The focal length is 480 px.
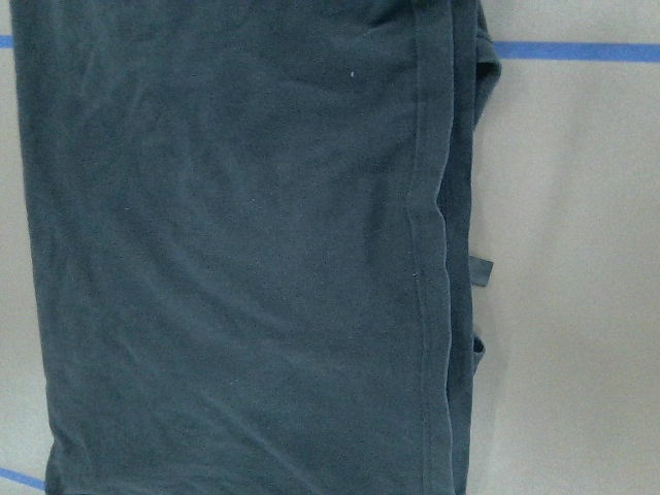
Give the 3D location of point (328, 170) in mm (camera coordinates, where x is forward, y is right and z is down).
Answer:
(323, -2, -51)

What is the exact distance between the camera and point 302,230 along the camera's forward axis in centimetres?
33.4

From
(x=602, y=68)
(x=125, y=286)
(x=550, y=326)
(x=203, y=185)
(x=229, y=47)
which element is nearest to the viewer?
(x=602, y=68)

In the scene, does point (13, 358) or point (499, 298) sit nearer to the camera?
point (499, 298)

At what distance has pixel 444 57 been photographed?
29.1 centimetres

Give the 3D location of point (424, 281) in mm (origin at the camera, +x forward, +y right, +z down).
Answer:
(310, 60, 23)

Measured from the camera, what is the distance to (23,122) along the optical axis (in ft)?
1.283

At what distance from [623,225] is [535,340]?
0.089 meters

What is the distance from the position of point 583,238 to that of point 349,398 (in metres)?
0.186

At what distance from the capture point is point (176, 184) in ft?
1.173

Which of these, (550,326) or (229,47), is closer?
(550,326)

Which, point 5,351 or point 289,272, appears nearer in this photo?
point 289,272

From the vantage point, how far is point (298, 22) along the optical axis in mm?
316

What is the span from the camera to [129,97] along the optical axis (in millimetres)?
358

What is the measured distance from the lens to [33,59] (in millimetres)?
380

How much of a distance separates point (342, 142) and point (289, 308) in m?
0.123

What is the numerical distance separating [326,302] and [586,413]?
7.20 inches

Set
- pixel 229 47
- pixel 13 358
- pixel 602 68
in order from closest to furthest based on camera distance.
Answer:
pixel 602 68 → pixel 229 47 → pixel 13 358

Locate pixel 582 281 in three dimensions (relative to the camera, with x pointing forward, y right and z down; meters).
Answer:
(0.297, 0.156, 0.022)

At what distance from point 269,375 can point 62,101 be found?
27.1 cm

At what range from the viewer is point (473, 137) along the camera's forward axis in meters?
0.303

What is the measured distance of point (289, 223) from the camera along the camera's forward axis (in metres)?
0.336

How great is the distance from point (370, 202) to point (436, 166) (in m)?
0.049
